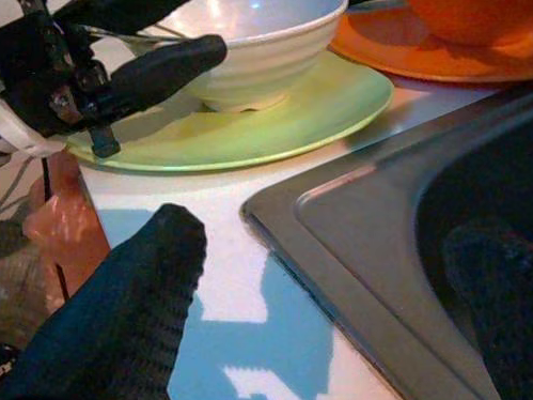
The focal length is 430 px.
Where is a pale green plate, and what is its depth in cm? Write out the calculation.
Position in the image: (341, 95)
Opposite edges: (94, 163), (390, 81)
Span in pixels = sqrt((390 - 94)^2 + (163 - 81)^2) = 307 px
Actual span: about 20.6 cm
Depth = focal length * actual span / span in pixels = 430 * 20.6 / 307 = 28.9 cm
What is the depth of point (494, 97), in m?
0.307
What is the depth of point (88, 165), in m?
0.274
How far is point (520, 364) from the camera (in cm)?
7.5
